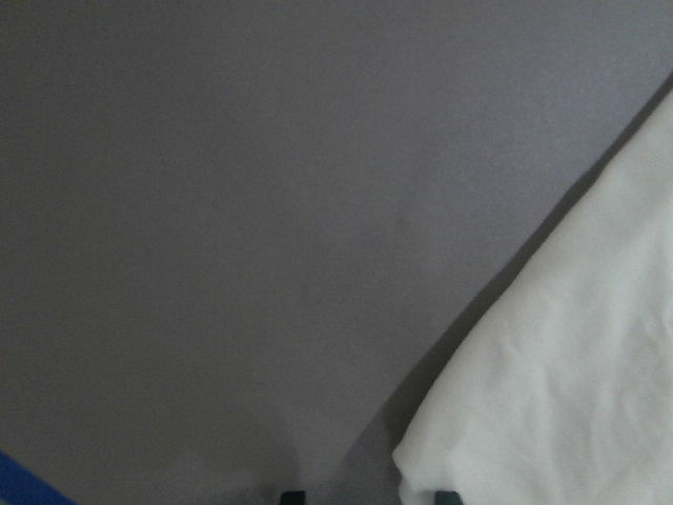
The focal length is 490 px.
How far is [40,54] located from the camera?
0.129 metres

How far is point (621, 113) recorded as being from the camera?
18.3 cm

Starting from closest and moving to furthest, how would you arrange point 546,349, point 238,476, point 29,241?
point 29,241 → point 238,476 → point 546,349

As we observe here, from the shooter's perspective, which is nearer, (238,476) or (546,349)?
(238,476)

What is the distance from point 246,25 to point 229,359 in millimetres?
99

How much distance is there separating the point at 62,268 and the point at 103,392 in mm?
37

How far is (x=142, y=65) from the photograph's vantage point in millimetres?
136

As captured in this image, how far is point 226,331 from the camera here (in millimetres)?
148

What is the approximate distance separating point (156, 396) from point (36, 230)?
5.7 cm

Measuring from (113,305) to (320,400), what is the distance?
6.9cm

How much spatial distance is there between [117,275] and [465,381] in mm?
115

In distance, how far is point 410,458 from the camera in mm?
161

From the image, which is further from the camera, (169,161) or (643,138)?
(643,138)

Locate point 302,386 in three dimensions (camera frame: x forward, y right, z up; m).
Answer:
(0.156, -0.011, -0.042)

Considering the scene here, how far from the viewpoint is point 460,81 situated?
164 mm

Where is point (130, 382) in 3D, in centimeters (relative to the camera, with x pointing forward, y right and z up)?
(14.1, -6.0, -3.7)

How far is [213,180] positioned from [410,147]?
0.210 feet

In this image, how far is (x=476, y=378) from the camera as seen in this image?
16.8 centimetres

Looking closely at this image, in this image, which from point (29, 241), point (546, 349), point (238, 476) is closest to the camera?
point (29, 241)

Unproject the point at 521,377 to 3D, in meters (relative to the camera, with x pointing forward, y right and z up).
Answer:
(0.173, 0.065, -0.043)

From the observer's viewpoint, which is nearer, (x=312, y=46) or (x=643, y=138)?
(x=312, y=46)

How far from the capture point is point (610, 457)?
7.35 inches

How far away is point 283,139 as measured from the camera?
14.9 cm
